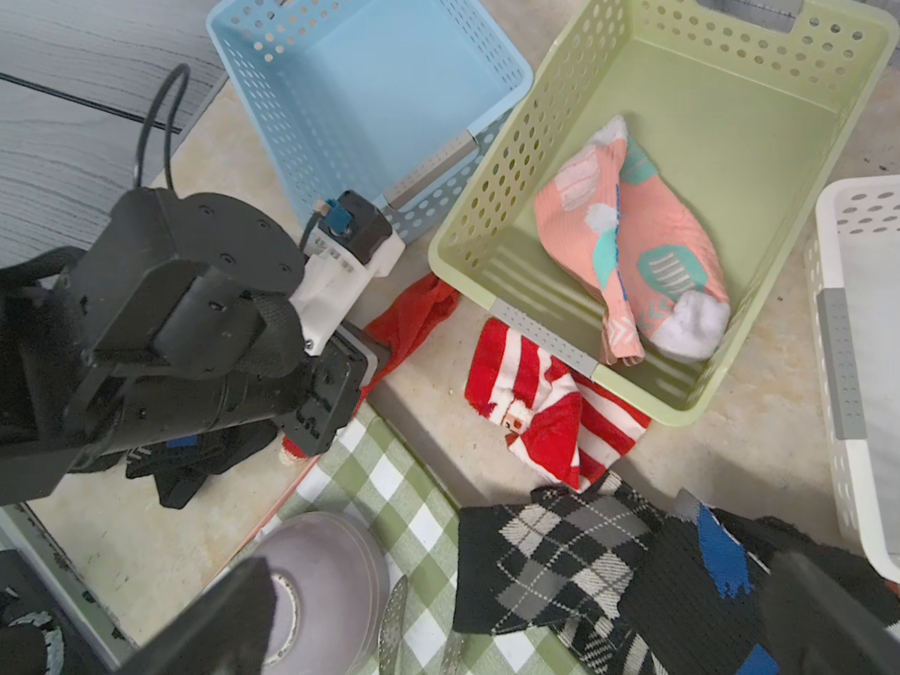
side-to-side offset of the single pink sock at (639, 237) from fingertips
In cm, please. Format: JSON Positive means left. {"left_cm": -8.3}
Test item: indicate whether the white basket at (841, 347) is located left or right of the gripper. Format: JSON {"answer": "right"}
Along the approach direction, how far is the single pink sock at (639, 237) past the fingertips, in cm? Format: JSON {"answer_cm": 28.9}
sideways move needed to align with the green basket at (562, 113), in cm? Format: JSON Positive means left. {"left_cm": -2.8}
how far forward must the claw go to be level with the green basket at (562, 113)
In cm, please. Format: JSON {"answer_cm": 36.9}
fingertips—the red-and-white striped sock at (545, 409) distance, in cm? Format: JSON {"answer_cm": 25.9}
